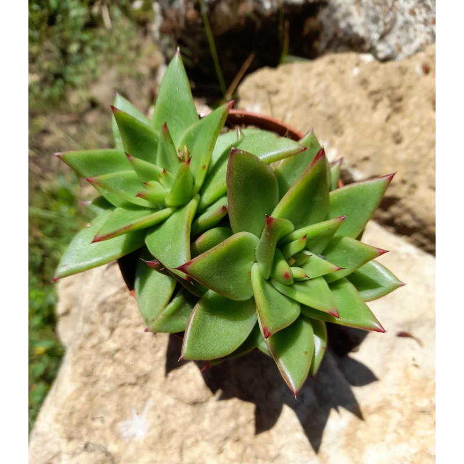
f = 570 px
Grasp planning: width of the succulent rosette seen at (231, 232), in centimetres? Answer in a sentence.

The real-world width of the succulent rosette seen at (231, 232) is close to 10.5 centimetres.

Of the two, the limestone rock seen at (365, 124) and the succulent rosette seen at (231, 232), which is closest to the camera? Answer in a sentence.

Of the succulent rosette seen at (231, 232) and the limestone rock seen at (365, 124), the one nearer the lens is the succulent rosette.

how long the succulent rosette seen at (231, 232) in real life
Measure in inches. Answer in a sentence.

The estimated length of the succulent rosette seen at (231, 232) is 6.2 inches.

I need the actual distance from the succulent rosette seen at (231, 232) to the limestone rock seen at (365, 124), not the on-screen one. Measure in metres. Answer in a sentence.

The estimated distance from the limestone rock seen at (365, 124) to the succulent rosette seen at (231, 232) is 0.129 metres.

